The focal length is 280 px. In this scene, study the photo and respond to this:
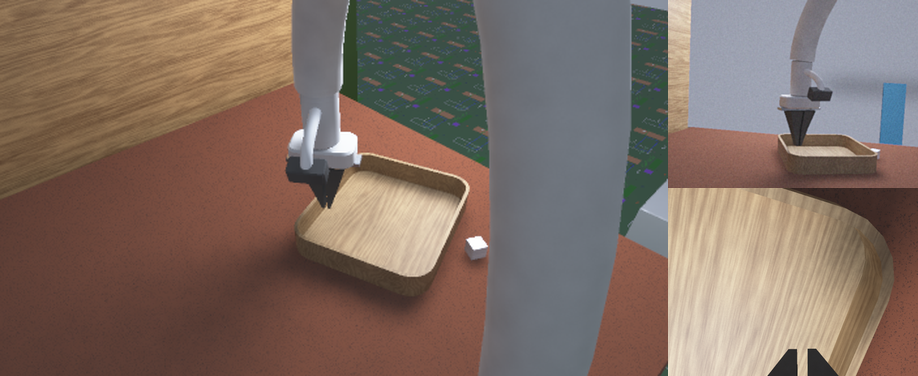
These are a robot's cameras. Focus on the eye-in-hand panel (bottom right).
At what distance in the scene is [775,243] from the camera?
0.153m

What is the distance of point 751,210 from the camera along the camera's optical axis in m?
0.148

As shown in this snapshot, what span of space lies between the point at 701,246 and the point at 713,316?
0.041m

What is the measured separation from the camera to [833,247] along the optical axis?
153 millimetres

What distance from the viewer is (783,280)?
0.159 metres

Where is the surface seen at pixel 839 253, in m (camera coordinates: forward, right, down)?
(0.154, 0.025, -0.015)

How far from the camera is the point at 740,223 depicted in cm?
15.0

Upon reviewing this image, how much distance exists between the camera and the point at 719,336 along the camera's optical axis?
6.77 inches

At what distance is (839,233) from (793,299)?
4.5cm

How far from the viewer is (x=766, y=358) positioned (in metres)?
0.176

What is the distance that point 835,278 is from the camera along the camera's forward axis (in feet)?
0.519

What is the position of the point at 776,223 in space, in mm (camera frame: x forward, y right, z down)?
(150, -9, -30)

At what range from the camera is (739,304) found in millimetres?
165

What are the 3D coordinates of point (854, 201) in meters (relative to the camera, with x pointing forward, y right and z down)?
(0.148, 0.032, -0.042)
